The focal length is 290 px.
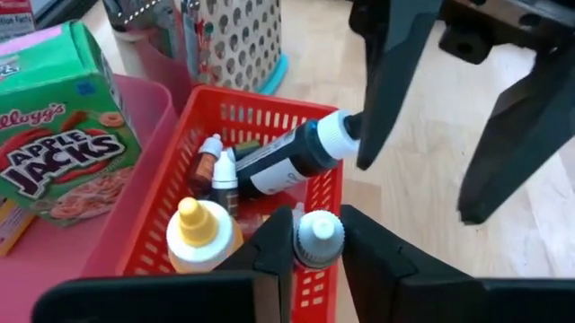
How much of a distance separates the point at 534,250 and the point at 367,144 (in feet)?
0.795

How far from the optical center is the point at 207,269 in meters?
0.118

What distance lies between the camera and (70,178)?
0.168 metres

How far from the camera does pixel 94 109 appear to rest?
14.1cm

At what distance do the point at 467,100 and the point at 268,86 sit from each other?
8.79 inches

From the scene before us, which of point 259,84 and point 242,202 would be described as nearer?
point 242,202

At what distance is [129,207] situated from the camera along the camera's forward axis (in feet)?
0.519

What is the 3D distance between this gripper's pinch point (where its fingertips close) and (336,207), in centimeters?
6.9

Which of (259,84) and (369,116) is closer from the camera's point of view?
(369,116)

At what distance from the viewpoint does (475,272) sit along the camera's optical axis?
22.4 cm

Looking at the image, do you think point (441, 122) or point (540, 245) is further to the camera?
point (441, 122)

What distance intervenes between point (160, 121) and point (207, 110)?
46 millimetres

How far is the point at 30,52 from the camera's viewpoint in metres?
0.128

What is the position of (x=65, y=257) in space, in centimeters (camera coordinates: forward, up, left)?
(19.5, -6.3, 15.3)

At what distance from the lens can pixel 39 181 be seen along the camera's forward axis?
0.526 ft

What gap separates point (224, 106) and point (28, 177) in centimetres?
12.3

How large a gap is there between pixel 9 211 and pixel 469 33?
27.5 cm

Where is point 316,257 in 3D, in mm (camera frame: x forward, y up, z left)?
(86, -27, -8)

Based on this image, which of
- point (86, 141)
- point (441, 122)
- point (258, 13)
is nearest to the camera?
point (86, 141)

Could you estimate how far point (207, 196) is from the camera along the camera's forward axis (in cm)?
20.2

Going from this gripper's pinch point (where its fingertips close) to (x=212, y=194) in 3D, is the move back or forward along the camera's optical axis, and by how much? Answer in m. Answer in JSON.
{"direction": "forward", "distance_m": 0.090}

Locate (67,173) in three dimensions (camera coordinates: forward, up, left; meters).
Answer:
(0.165, -0.005, 0.127)

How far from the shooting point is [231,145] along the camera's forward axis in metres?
0.245

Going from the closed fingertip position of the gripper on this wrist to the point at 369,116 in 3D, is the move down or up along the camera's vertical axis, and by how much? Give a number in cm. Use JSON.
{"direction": "up", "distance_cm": 3.5}

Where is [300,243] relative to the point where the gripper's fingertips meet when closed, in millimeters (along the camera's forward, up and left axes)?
(-23, -4, 7)

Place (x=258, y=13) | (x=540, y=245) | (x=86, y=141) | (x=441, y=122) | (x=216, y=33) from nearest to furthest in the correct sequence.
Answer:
(x=86, y=141), (x=216, y=33), (x=258, y=13), (x=540, y=245), (x=441, y=122)

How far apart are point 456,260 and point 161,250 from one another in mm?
217
